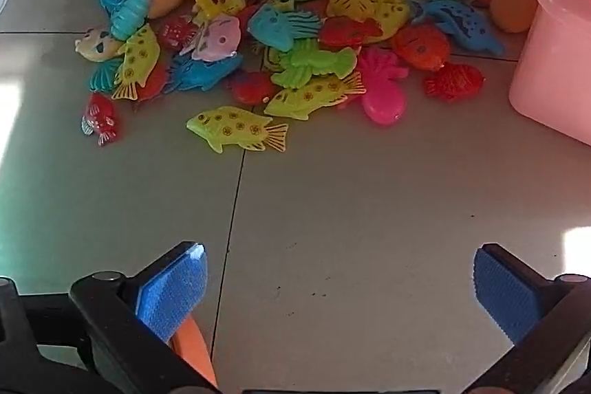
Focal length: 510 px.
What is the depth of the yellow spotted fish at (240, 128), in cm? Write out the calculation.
True size ≈ 7.6 cm
Opposite edges: (189, 131), (288, 127)
Size in pixels = √((288 - 189)² + (131 - 127)²) = 99 px
Distance from the camera = focal length · true size / size in pixels = 510 · 7.6 / 99 = 39.2 cm
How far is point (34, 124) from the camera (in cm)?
40.2
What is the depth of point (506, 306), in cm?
11.0
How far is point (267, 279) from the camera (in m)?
0.347
